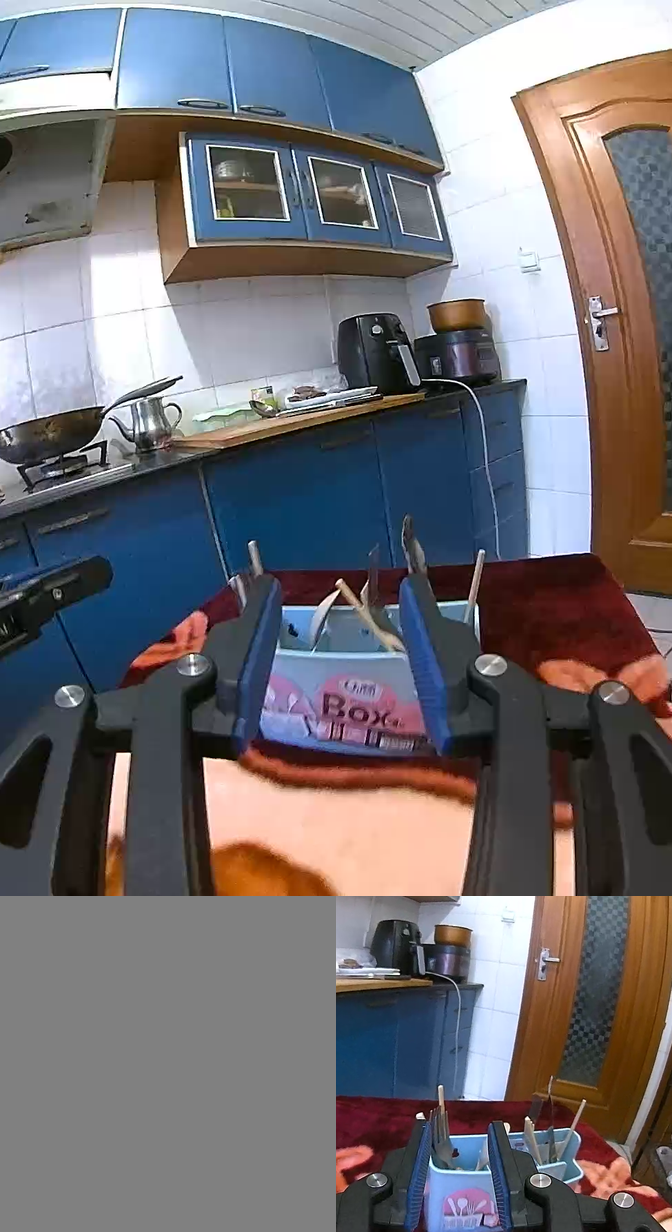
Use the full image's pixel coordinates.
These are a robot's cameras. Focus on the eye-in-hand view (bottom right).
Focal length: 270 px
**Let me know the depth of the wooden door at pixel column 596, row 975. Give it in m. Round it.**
1.41m

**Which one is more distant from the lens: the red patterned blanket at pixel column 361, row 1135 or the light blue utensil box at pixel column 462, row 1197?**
the red patterned blanket

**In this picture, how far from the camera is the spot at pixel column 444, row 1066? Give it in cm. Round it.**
148cm

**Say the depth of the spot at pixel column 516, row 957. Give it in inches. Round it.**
61in

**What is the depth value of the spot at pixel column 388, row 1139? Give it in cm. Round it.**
41cm

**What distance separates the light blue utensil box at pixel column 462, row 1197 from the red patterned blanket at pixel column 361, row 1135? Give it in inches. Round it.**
10in

